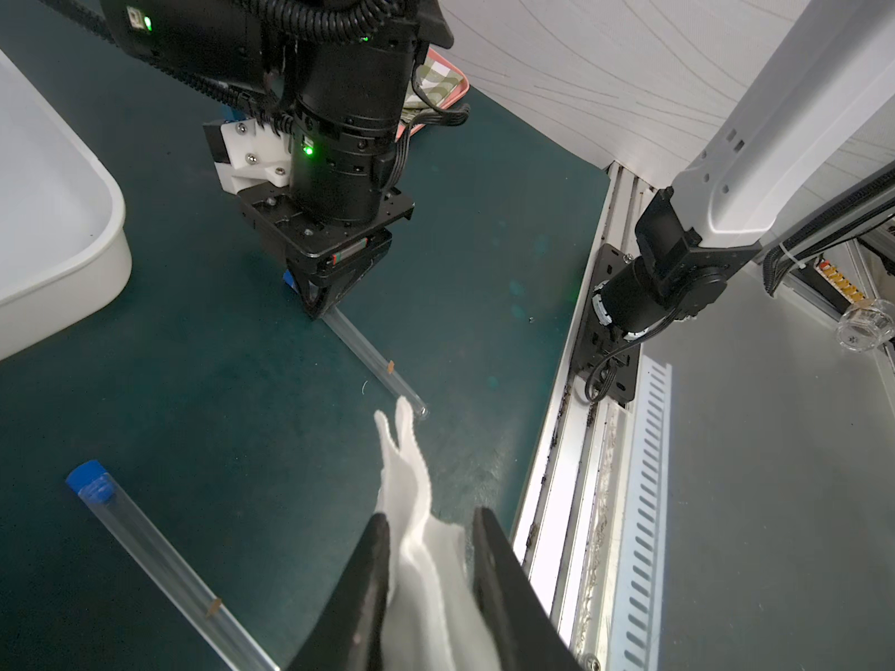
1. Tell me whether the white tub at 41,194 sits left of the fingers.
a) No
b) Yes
b
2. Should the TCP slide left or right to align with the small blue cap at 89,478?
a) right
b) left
b
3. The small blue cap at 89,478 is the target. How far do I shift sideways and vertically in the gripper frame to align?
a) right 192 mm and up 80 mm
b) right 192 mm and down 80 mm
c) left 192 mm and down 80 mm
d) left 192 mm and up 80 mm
c
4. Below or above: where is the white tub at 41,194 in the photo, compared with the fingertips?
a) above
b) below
a
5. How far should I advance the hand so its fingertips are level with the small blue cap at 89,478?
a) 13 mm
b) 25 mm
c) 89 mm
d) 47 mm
c
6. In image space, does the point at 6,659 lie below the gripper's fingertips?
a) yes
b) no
a
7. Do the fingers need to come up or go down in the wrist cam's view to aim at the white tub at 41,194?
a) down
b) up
b
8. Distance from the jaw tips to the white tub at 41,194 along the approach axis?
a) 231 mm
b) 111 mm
a
